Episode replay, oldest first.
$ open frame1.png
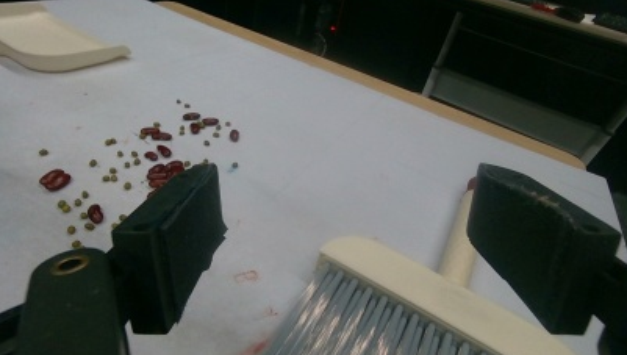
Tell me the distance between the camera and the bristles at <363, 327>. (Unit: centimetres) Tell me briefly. The bristles at <363, 327> are at a depth of 18.0 cm.
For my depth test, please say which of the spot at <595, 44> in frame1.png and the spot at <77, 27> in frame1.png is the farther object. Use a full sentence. Of the spot at <595, 44> in frame1.png and the spot at <77, 27> in frame1.png, the one with the larger depth is the spot at <595, 44> in frame1.png.
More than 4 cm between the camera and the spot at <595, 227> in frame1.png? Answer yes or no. Yes
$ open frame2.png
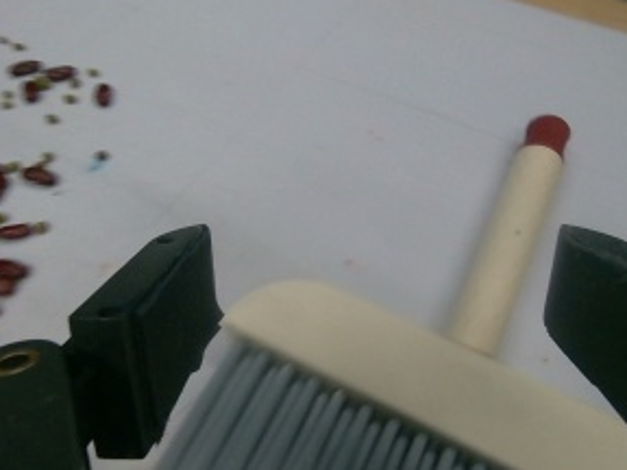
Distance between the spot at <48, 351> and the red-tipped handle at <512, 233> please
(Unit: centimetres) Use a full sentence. A string stretched from the spot at <48, 351> to the red-tipped handle at <512, 233> would measure 19.0 cm.
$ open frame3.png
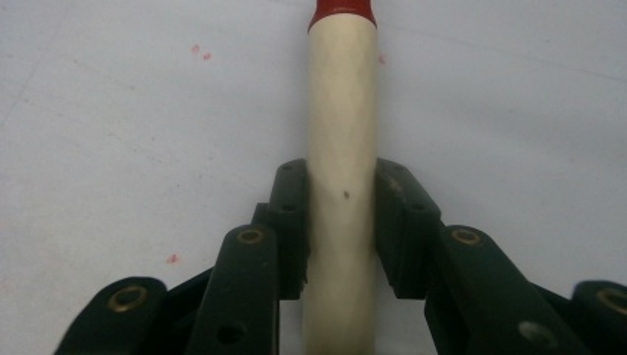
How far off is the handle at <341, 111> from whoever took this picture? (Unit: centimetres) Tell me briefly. The handle at <341, 111> is at a depth of 8.9 cm.
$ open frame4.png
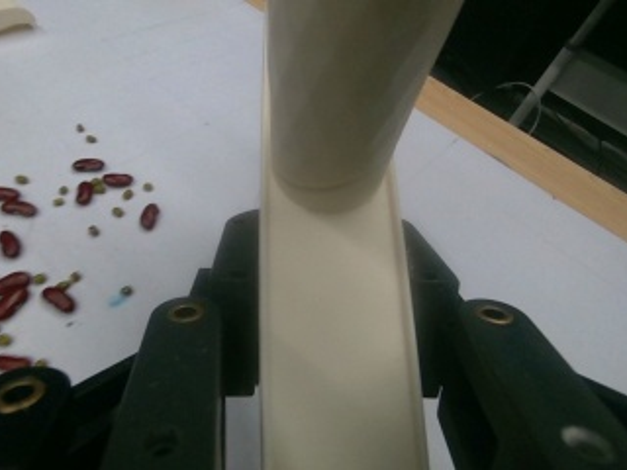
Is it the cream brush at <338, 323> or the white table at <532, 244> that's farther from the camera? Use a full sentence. Looking at the cream brush at <338, 323> and the white table at <532, 244>, the one further back is the white table.
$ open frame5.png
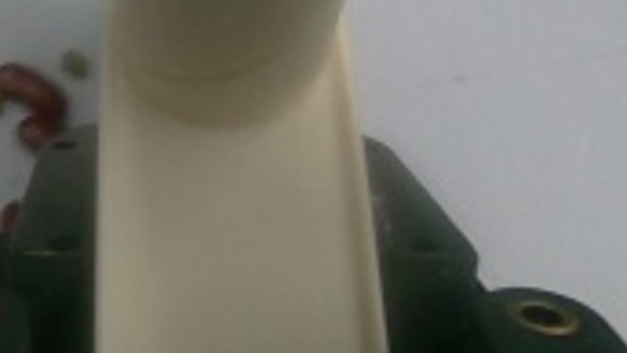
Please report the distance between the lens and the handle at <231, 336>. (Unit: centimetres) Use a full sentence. From the viewpoint of this photo, the handle at <231, 336> is 7.7 cm away.
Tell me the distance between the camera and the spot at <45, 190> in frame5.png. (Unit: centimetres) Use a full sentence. The spot at <45, 190> in frame5.png has a depth from the camera of 9.0 cm.
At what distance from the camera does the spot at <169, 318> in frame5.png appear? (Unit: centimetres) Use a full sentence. Looking through the camera, the spot at <169, 318> in frame5.png is about 7.7 cm away.
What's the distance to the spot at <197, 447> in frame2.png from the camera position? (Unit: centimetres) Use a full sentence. The spot at <197, 447> in frame2.png is at a depth of 14.8 cm.
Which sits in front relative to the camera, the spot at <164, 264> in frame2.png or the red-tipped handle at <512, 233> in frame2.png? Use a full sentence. Measured from the camera, the closer of the spot at <164, 264> in frame2.png and the red-tipped handle at <512, 233> in frame2.png is the spot at <164, 264> in frame2.png.
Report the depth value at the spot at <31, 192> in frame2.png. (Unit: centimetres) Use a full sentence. Looking through the camera, the spot at <31, 192> in frame2.png is about 22.1 cm away.
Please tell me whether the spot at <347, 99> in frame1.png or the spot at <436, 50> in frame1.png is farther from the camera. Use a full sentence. Ranking the spot at <347, 99> in frame1.png and the spot at <436, 50> in frame1.png by depth, the farther comes out as the spot at <436, 50> in frame1.png.
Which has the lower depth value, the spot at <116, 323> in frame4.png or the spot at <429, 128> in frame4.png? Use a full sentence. Between the spot at <116, 323> in frame4.png and the spot at <429, 128> in frame4.png, the lens is nearest to the spot at <116, 323> in frame4.png.
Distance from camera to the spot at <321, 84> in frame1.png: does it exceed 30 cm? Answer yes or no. Yes
